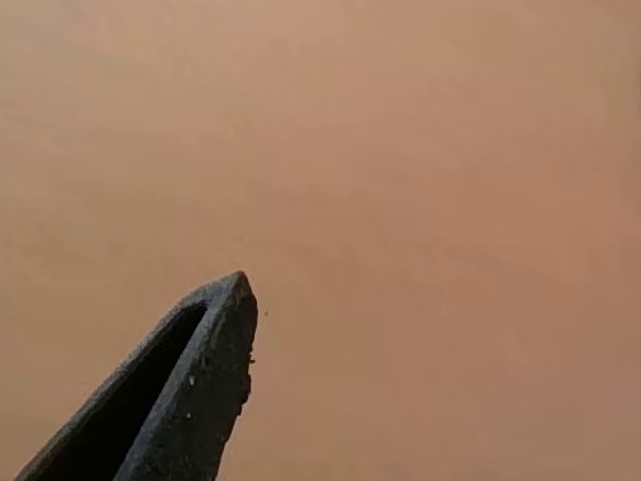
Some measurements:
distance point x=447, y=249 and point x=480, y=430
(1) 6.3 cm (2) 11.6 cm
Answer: 1
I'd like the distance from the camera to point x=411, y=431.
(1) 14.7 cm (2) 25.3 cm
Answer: 2
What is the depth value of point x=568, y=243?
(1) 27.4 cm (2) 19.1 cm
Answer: 1
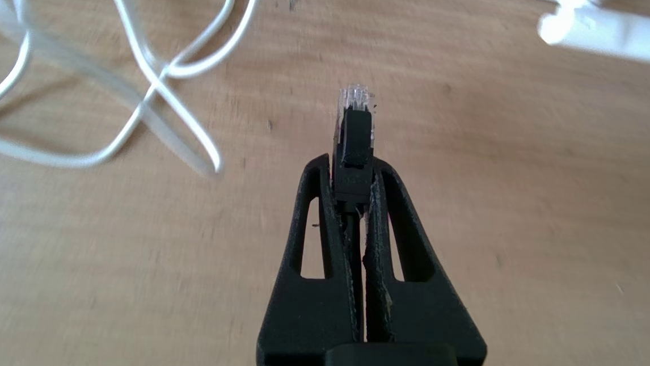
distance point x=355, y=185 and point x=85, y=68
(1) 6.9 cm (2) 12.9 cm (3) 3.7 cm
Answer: 2
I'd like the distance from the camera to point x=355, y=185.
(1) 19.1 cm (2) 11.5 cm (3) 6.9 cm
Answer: 2
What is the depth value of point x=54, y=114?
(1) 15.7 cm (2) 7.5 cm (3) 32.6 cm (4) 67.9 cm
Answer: 1
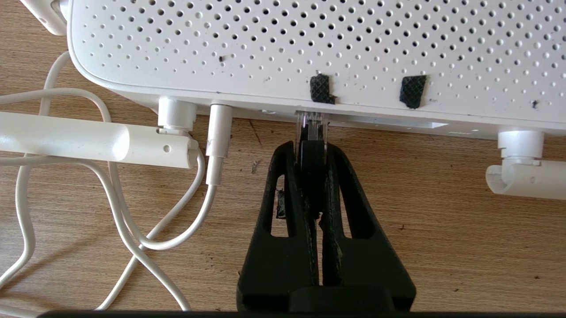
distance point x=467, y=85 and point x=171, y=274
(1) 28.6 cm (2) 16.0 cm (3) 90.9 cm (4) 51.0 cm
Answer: 2
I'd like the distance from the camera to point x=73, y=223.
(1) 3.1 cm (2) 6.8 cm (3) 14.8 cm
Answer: 3
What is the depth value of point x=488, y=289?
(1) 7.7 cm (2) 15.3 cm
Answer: 2
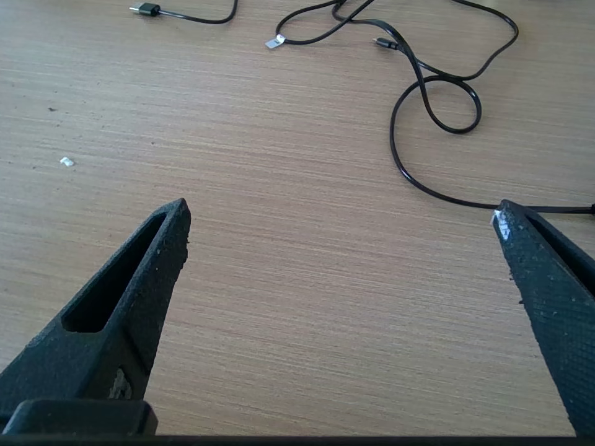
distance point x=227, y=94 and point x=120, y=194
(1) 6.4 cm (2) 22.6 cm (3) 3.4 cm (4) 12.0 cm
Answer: 4
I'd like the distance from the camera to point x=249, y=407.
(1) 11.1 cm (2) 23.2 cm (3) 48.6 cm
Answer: 2
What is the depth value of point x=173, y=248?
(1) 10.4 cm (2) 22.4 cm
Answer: 1
